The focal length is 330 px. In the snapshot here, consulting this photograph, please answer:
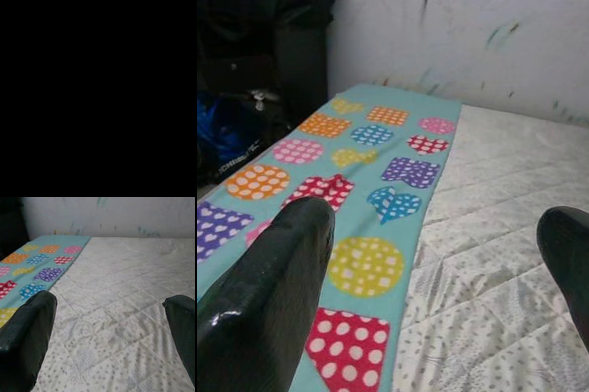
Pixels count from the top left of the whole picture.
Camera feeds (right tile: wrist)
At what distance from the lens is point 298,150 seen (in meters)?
0.917

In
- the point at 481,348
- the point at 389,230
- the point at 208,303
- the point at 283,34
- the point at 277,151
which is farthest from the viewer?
the point at 283,34

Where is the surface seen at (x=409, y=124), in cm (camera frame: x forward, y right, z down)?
(112.3, 5.8, -24.2)

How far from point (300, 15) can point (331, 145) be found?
0.454m

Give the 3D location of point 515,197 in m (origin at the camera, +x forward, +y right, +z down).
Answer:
(0.814, 0.309, 0.003)

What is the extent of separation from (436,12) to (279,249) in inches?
55.43

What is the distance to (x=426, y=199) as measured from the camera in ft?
2.546

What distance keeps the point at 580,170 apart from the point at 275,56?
3.426 ft

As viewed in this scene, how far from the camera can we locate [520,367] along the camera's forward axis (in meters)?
0.453

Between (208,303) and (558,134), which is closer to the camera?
(208,303)

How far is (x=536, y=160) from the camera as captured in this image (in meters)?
0.995

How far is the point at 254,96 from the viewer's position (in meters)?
1.243

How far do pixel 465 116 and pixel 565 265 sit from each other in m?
1.229

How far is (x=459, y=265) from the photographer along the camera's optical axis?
2.006 ft

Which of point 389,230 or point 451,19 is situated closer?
point 389,230

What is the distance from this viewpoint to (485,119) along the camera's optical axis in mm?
1249

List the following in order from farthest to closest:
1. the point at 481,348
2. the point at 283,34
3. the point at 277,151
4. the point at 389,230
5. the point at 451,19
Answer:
the point at 451,19 → the point at 283,34 → the point at 277,151 → the point at 389,230 → the point at 481,348

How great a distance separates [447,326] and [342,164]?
0.510 meters

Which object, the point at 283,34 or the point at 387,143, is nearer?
the point at 387,143

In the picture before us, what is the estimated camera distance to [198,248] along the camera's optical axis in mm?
600

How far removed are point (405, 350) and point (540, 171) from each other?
686 mm

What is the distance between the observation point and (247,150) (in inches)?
53.76

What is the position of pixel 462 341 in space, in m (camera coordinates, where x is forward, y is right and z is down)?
(0.483, 0.103, 0.215)
